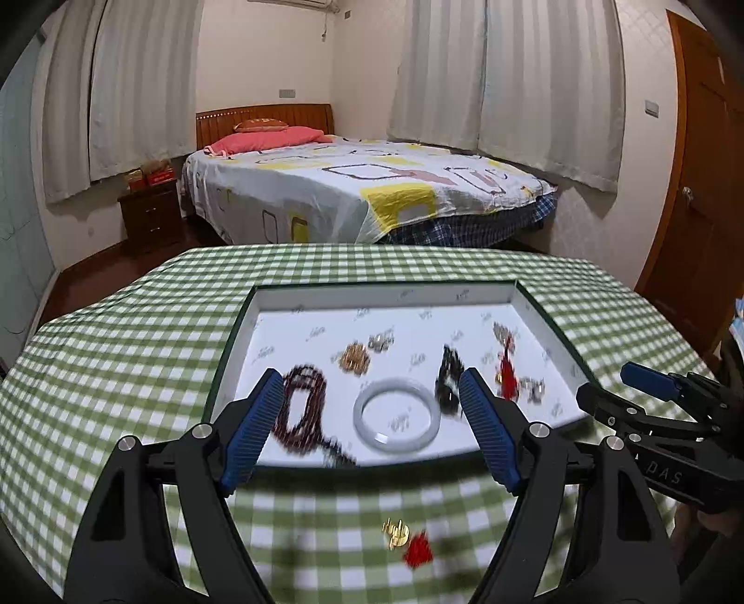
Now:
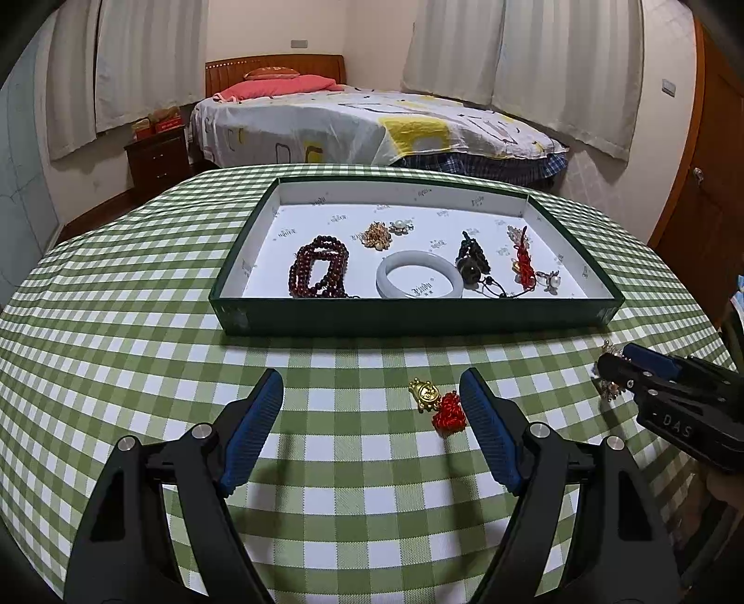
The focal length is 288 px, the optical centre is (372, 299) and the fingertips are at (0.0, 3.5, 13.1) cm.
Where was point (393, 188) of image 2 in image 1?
[374, 292]
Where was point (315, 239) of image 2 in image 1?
[293, 368]
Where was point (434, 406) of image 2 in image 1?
[403, 547]
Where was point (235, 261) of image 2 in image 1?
[218, 392]
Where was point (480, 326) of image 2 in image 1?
[453, 465]
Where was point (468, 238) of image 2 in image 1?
[450, 352]
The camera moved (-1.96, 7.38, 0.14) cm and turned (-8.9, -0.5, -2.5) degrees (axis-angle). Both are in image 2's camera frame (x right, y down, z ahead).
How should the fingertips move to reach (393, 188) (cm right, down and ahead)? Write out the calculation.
Match in image 1: (374, 292)
Lens distortion: too large to triangulate
Depth ~ 32.6 cm
Right of the camera ~ 2.6 cm
Down from the camera ~ -13.4 cm
From the fingertips = (right, down, depth) - fingertips = (2.6, -13.4, 32.6) - (0.0, 3.5, 13.1) = (2.6, -16.9, 19.5) cm
Would the fingertips close on that exact spot? no
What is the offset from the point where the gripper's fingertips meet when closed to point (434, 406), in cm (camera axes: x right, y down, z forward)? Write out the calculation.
Match in image 1: (403, 547)
Lens distortion: too large to triangulate
Depth ~ 15.2 cm
Right of the camera ~ 3.5 cm
Down from the camera ~ 6.0 cm
From the fingertips = (right, down, depth) - fingertips = (3.5, 6.0, 15.2) - (0.0, 3.5, 13.1) = (3.5, 2.5, 2.1) cm
Would the fingertips close on that exact spot? no
